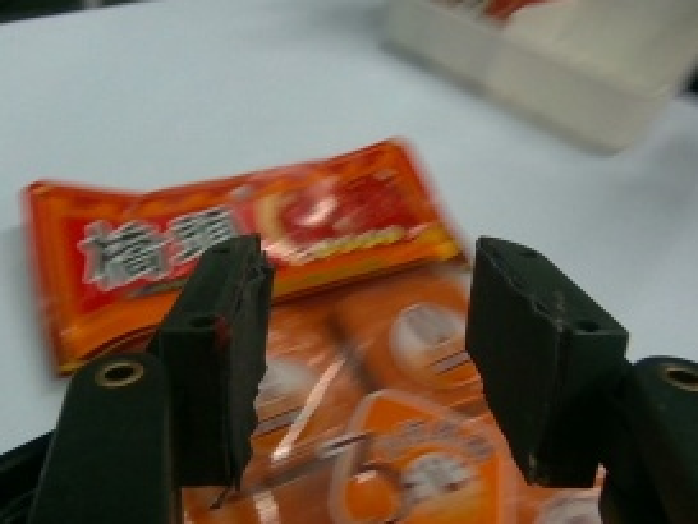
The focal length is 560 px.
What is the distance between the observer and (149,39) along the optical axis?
38.7 centimetres

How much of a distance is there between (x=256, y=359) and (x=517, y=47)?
14.35 inches

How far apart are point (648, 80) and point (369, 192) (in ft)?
1.053

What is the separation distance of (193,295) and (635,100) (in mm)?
364

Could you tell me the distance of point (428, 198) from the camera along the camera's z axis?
11.15 inches

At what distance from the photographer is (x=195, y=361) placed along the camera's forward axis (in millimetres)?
75

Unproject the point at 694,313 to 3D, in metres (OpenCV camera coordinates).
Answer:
(0.173, 0.026, 0.287)

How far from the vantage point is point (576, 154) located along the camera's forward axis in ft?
1.276

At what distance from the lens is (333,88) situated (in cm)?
38.8

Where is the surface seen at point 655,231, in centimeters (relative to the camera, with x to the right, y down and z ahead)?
(18.0, -1.8, 33.6)

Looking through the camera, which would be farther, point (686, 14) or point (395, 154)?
point (686, 14)

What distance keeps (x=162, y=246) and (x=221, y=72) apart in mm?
189

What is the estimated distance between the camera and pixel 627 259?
0.310 metres

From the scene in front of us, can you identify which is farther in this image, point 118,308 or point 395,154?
point 395,154

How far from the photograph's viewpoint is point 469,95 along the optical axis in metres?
0.423

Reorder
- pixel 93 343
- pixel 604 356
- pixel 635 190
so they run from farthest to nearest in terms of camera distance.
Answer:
pixel 635 190 > pixel 93 343 > pixel 604 356

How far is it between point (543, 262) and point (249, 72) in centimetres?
33.0

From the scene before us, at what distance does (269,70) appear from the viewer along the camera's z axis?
388mm

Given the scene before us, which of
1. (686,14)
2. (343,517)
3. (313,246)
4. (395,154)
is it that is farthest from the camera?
(686,14)

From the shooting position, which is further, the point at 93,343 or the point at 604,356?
the point at 93,343

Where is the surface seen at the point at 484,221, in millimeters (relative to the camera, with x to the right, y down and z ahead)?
(73, -22, 309)

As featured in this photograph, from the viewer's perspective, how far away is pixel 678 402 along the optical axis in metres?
0.066

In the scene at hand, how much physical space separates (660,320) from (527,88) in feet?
0.653
